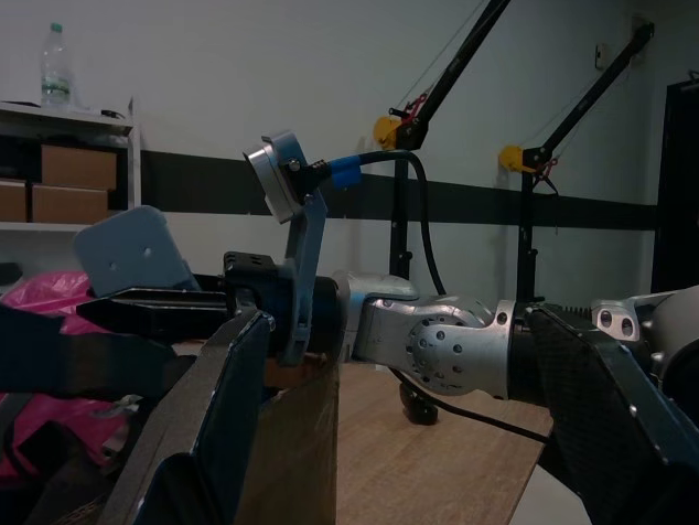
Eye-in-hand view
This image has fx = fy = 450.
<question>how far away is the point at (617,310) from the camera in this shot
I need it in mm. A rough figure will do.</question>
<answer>Somewhere near 262mm.</answer>
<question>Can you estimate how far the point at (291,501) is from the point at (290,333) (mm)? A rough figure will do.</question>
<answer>I get 101mm.</answer>
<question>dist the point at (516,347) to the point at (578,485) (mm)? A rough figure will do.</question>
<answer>187mm or so.</answer>
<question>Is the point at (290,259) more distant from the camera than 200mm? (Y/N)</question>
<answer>Y</answer>
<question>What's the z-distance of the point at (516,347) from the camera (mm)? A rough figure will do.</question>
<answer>Roughly 263mm.</answer>
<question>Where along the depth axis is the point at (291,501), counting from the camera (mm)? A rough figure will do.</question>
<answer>About 261mm.</answer>
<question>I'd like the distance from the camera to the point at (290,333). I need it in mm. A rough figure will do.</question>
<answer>The point at (290,333) sits about 247mm away.</answer>
